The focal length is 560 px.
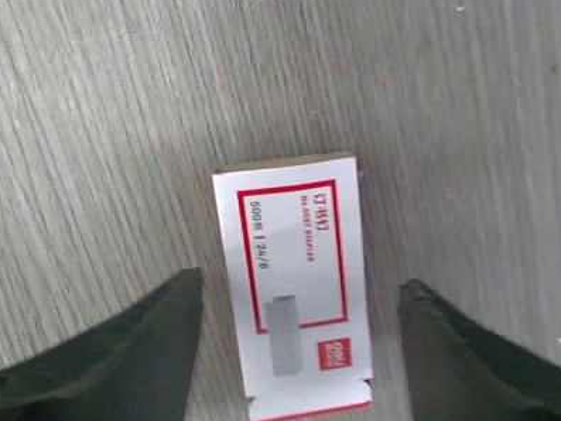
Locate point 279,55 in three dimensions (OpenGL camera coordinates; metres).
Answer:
(0.000, 0.042, -0.151)

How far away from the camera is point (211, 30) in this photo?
0.15 m

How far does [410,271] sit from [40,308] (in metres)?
0.11

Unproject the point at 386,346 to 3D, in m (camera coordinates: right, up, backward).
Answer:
(0.034, -0.044, -0.175)

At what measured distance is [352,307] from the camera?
0.16 meters

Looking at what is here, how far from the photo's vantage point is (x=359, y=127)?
0.16 m

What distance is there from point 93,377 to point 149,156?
0.09m

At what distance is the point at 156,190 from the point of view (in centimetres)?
15.9

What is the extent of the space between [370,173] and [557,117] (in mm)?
58

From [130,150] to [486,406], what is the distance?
11.5cm

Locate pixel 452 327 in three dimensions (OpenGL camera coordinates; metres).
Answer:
(0.033, -0.022, -0.102)

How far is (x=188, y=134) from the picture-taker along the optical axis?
15.5 cm

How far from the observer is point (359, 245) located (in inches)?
6.02

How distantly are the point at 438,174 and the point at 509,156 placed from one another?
22 mm

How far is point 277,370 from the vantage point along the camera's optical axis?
0.16m

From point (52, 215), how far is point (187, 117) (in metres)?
0.05

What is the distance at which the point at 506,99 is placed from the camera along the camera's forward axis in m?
0.16

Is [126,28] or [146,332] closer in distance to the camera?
[146,332]

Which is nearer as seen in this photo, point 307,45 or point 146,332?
point 146,332

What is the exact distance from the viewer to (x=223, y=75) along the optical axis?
15.2 centimetres
